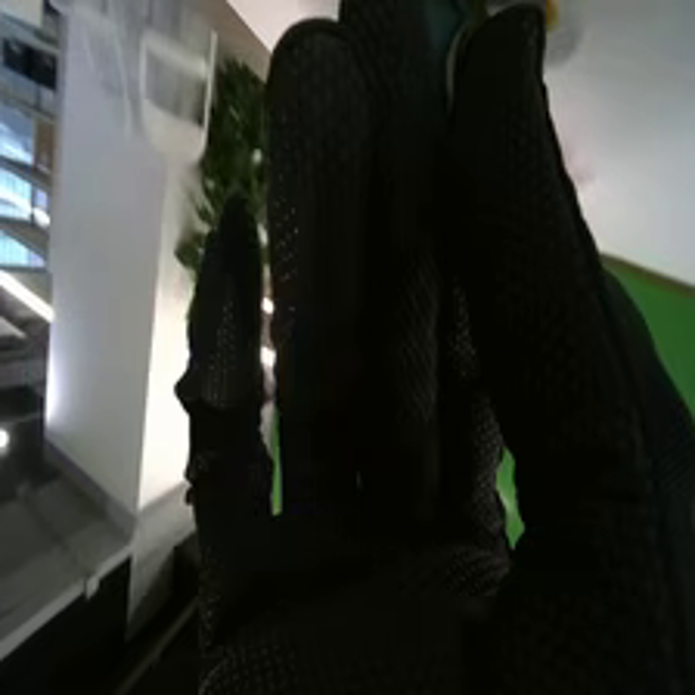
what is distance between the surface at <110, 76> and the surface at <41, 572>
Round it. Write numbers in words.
one hundred ninety-six centimetres
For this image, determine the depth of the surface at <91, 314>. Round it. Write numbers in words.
two hundred seventy centimetres
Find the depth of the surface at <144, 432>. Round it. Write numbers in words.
two hundred sixty-eight centimetres
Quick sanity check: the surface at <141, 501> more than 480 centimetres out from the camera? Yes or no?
no
